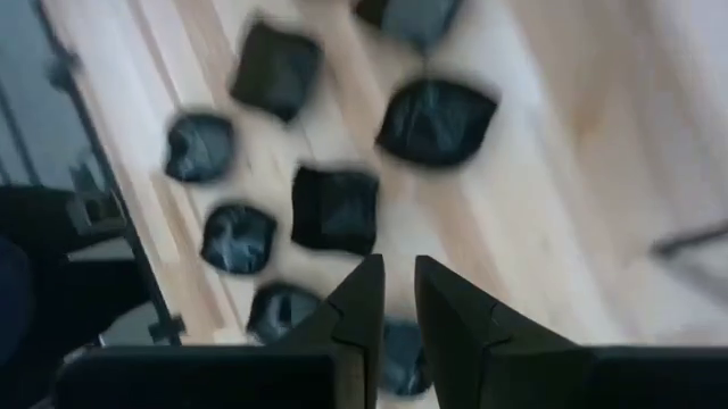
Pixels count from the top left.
camera depth of the point at x=542, y=249	33.2 centimetres.
the point at x=150, y=309 camera depth	49.6 centimetres.
further back: the point at x=449, y=183 or the point at x=476, y=360	The point at x=449, y=183.
farther-by the point at x=139, y=51 vs the point at x=315, y=152	7.3 centimetres.
